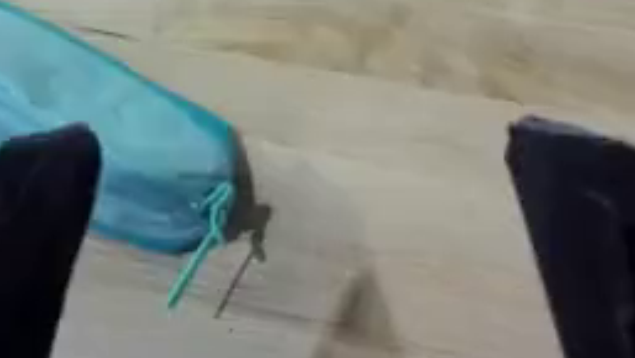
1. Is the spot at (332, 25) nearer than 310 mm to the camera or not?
no
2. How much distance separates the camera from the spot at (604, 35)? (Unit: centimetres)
47.4
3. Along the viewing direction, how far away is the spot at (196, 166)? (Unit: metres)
0.425
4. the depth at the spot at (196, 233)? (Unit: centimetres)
44.4
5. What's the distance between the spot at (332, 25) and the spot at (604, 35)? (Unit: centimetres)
14.4
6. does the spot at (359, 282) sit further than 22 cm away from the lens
yes
